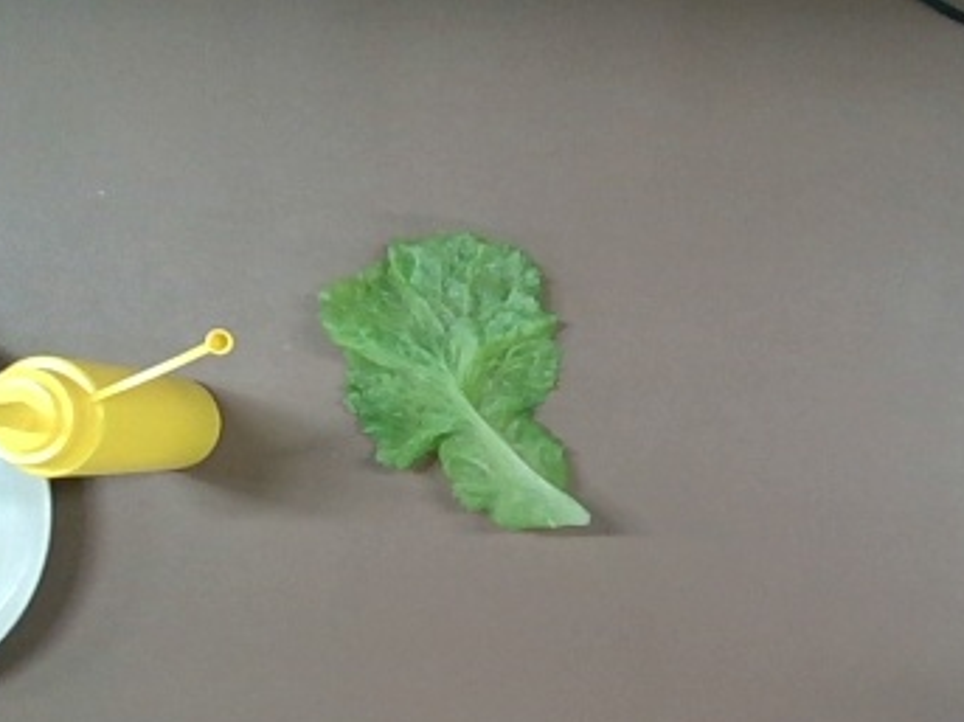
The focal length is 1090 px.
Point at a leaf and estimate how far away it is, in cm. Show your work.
Position in the image: (442, 324)
Opposite edges: (426, 241), (469, 507)
Apparent size = sqrt((469 - 426)^2 + (507 - 241)^2) = 269 px
Real size ≈ 13.6 cm
Depth = focal length * real size / apparent size = 1090 * 13.6 / 269 = 55.1 cm
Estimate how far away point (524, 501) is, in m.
0.544
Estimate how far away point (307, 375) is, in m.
0.562
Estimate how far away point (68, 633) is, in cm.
56.8
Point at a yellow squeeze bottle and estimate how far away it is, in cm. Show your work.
Position in the image: (68, 419)
Opposite edges: (102, 363), (118, 472)
Apparent size = sqrt((118 - 102)^2 + (472 - 363)^2) = 110 px
Real size ≈ 4.6 cm
Depth = focal length * real size / apparent size = 1090 * 4.6 / 110 = 45.6 cm
